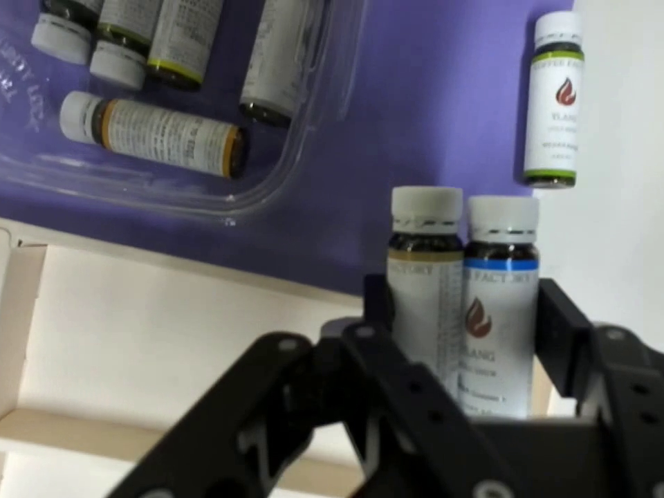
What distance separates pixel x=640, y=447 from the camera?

3.0 inches

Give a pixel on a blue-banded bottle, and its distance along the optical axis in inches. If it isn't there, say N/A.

x=499, y=317, 5.8 inches

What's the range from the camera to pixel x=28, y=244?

9.2 inches

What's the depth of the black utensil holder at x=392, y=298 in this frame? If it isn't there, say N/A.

N/A

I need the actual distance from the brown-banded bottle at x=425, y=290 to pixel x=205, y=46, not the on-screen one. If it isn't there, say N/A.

6.1 inches

